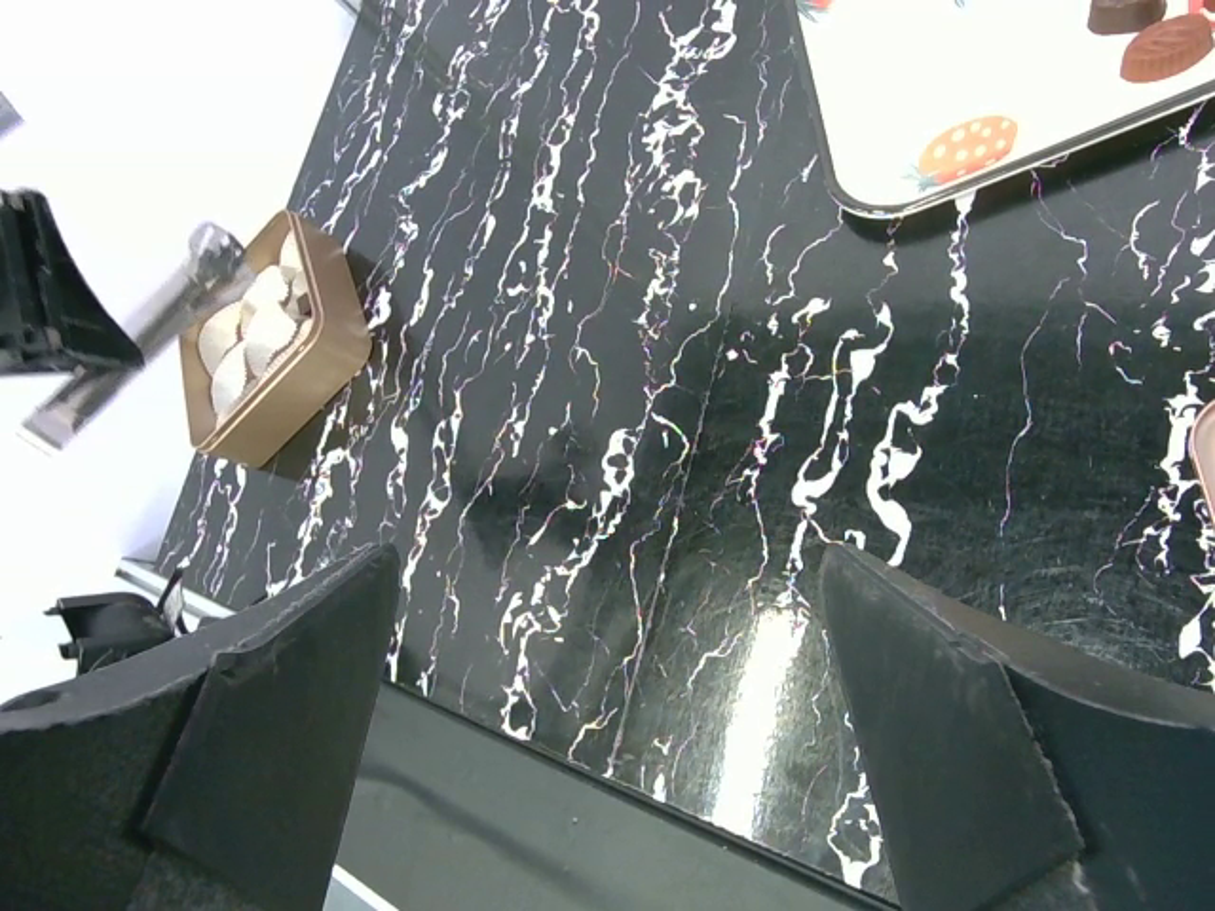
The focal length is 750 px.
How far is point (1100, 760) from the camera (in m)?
0.064
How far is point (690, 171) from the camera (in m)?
0.515
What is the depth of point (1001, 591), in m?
0.338
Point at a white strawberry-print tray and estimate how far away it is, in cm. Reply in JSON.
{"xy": [946, 95], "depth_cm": 42.0}
